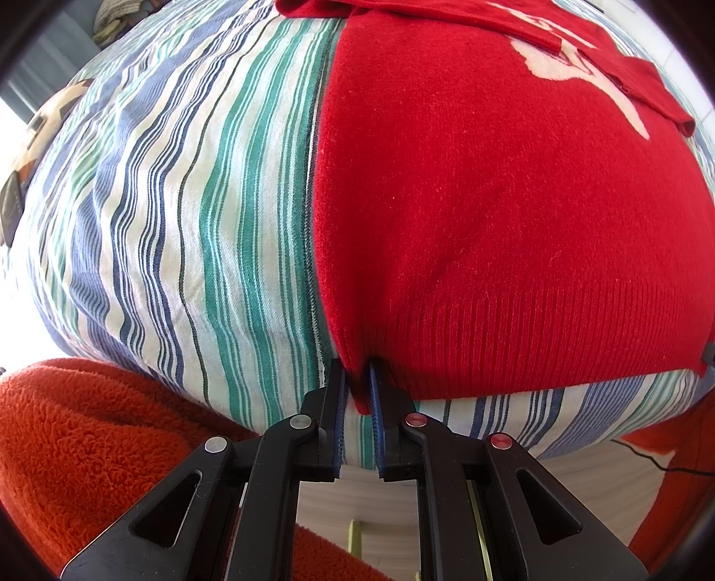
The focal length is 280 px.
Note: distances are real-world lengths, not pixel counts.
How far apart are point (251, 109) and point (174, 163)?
4.9cm

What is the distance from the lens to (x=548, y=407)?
0.099 metres

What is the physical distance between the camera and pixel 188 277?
0.357 ft

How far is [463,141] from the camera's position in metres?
0.092

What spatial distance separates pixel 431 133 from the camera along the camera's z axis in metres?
0.094

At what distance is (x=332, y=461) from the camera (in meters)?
0.065

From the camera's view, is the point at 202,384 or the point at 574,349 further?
the point at 202,384

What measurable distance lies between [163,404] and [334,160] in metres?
0.164

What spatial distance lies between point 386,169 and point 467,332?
6.7cm

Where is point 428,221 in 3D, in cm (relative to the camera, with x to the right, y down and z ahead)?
(2.6, -2.6, 9.1)

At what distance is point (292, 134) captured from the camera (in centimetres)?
10.4

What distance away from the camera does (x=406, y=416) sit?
77 millimetres

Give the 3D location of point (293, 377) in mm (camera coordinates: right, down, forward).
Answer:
(-26, 35, 115)

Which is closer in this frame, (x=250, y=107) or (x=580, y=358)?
(x=580, y=358)

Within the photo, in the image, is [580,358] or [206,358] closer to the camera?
[580,358]

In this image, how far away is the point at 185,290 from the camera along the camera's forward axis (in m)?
0.110

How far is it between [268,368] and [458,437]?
8.3 cm

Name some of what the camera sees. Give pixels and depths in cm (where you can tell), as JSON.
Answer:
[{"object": "small red knit sweater", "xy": [491, 215], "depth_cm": 8.8}, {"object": "orange fleece blanket", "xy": [89, 456]}]
